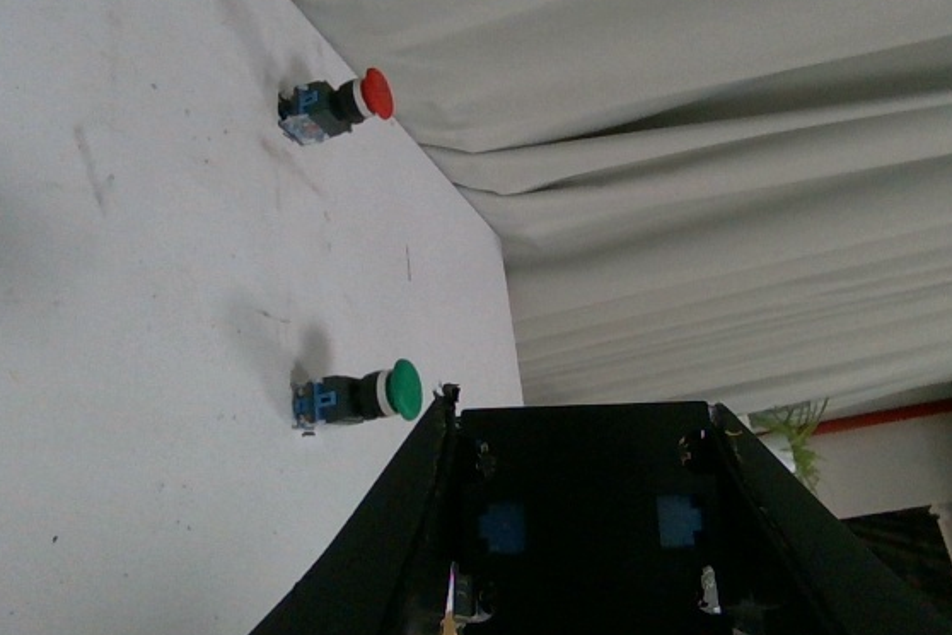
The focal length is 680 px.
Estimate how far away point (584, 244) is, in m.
1.036
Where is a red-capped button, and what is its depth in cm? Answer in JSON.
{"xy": [376, 89], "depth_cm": 48.0}
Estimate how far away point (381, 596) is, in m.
0.063
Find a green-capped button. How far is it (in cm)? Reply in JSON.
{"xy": [405, 388], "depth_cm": 42.3}
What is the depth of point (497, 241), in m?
1.027
